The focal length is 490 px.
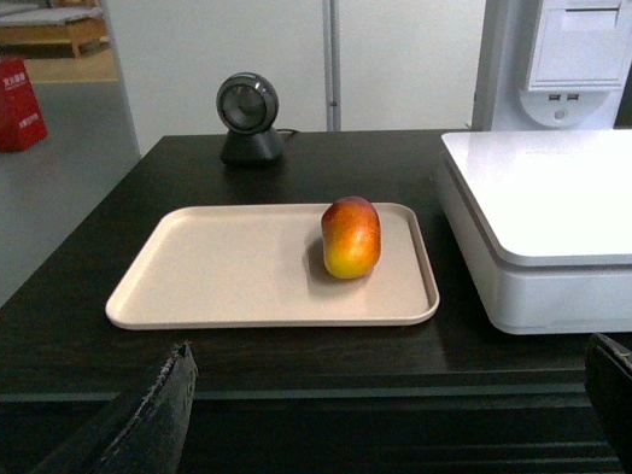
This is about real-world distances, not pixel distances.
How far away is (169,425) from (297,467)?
0.36m

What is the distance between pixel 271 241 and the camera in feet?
1.80

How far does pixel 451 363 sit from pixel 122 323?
0.28 metres

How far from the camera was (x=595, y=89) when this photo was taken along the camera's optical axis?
0.59m

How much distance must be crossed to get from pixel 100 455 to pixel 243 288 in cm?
41.0

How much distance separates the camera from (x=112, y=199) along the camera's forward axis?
2.229ft

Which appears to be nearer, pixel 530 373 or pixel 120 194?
pixel 530 373

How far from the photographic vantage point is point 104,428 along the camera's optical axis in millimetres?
75

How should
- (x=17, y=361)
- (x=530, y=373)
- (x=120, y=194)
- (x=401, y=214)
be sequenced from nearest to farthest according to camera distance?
(x=530, y=373), (x=17, y=361), (x=401, y=214), (x=120, y=194)

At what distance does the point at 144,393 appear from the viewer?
0.270 feet

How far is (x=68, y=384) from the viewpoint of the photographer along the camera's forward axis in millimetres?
394

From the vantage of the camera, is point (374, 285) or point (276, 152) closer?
point (374, 285)

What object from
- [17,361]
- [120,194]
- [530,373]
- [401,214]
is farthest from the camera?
[120,194]

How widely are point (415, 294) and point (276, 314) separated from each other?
130 millimetres

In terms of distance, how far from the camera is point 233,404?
388mm

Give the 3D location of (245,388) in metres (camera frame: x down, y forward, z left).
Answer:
(0.119, 0.381, 0.055)

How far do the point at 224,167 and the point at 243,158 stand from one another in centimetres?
3.2

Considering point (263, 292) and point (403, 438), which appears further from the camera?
point (263, 292)

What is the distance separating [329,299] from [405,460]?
0.505 feet

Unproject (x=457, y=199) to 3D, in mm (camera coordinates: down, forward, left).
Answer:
(-39, 491, -145)

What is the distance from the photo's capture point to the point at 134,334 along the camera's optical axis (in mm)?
434

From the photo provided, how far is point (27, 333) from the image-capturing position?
444 millimetres

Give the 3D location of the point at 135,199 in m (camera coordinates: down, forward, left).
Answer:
(-0.051, 0.674, 0.244)
